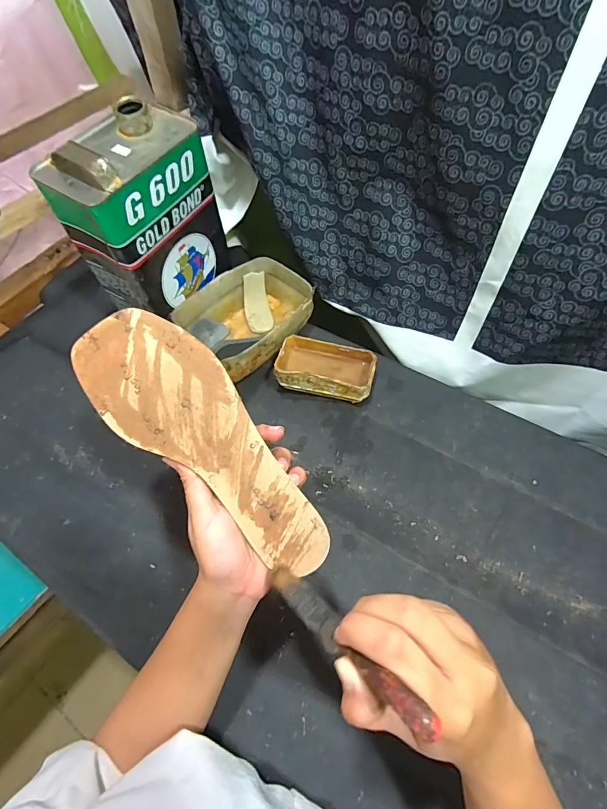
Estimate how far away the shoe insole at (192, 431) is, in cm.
29.4
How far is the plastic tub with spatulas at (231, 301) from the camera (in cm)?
57.4
